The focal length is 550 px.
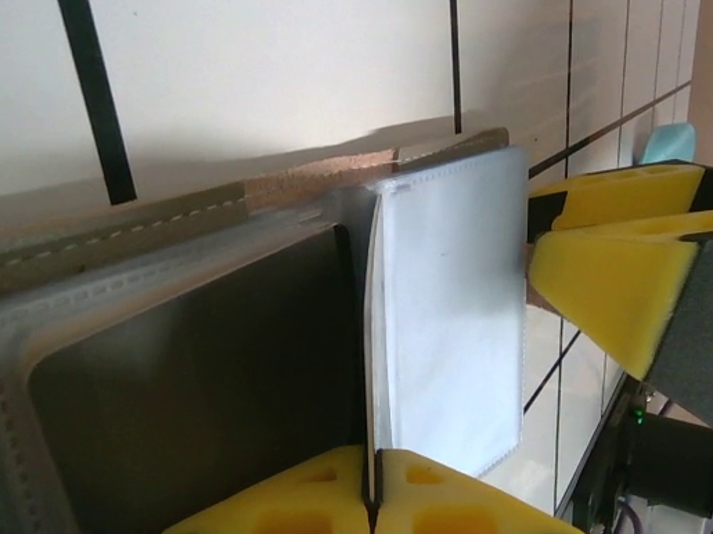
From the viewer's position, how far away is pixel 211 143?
8.5 cm

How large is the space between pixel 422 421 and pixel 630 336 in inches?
2.07

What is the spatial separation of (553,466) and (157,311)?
0.27 m

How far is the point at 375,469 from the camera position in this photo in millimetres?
80

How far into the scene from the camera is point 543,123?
20.4 cm

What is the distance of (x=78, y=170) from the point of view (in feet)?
0.23

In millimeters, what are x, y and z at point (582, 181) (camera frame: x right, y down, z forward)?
(79, -30, 191)

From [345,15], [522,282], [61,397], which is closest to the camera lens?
[61,397]

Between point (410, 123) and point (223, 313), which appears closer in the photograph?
point (223, 313)

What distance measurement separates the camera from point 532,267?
0.15 meters

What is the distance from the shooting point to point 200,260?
81 mm

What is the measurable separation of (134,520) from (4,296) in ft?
0.12

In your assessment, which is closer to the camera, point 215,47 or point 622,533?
point 215,47

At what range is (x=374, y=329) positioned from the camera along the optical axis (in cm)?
11.0

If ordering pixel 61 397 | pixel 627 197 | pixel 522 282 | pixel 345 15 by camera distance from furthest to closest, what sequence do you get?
1. pixel 627 197
2. pixel 522 282
3. pixel 345 15
4. pixel 61 397

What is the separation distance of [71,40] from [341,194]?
0.176ft

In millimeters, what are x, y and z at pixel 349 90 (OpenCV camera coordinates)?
(-1, -35, 110)

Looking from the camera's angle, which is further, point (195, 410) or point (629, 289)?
point (629, 289)

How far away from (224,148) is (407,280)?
49mm

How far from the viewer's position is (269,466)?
96 millimetres

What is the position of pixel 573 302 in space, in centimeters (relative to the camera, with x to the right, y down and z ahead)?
(5.6, 0.9, 13.9)

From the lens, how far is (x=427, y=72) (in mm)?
133
